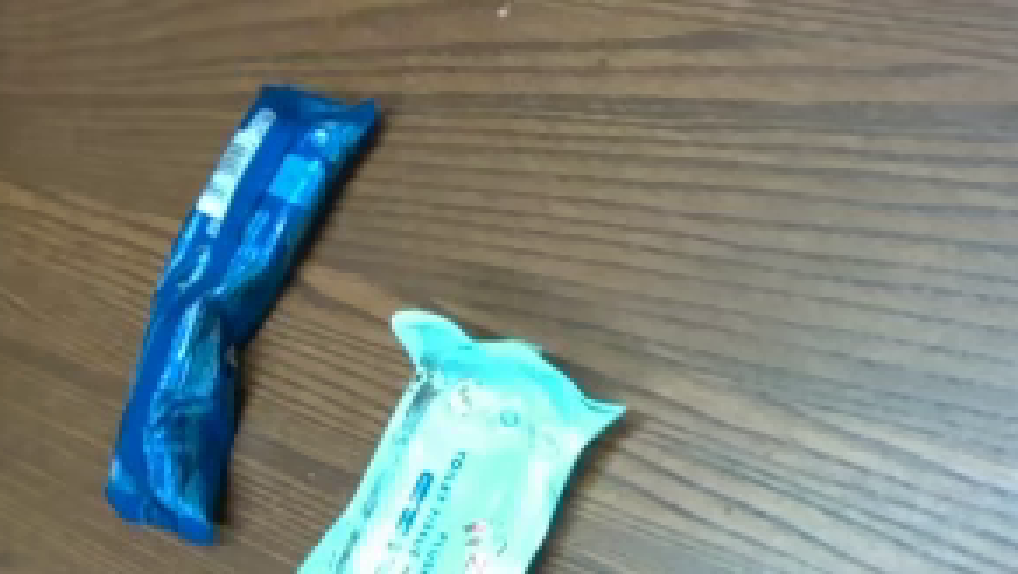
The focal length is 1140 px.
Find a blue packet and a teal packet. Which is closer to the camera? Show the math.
Blue packet: at (306, 131), depth ~ 44.5 cm
Teal packet: at (414, 572), depth ~ 39.4 cm
Comparison: 39.4 < 44.5
Answer: teal packet
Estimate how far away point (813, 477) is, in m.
0.363
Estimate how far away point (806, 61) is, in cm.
38.6
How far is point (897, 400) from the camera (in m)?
0.356
